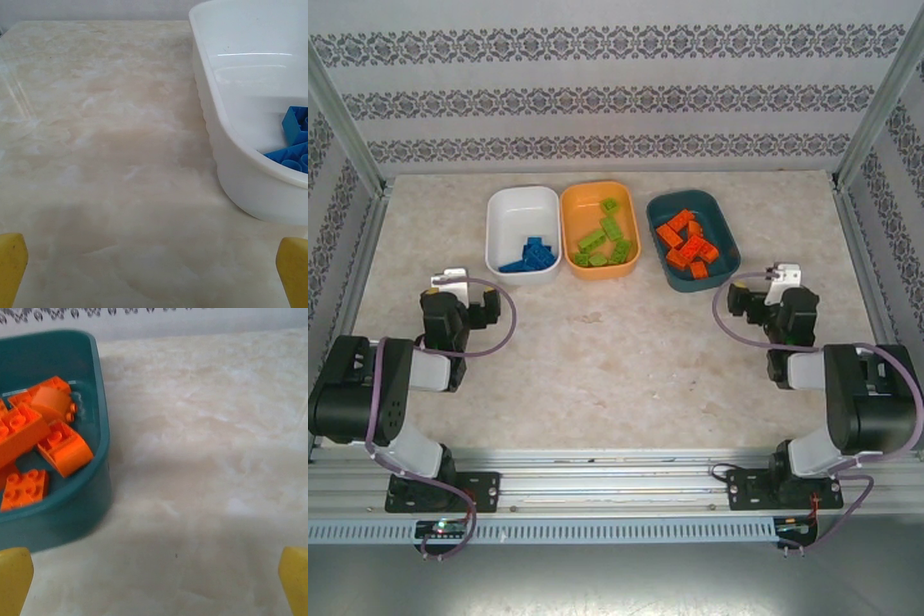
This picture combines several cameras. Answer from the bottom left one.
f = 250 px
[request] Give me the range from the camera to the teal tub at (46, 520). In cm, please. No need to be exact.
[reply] 13 cm
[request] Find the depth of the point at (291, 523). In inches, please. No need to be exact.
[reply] 7 in
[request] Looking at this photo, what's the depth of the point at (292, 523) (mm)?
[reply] 178 mm
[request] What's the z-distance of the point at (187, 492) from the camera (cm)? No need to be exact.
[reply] 20 cm
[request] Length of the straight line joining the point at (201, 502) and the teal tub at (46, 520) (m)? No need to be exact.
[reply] 0.11 m
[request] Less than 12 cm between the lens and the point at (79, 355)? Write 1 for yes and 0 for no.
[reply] 0
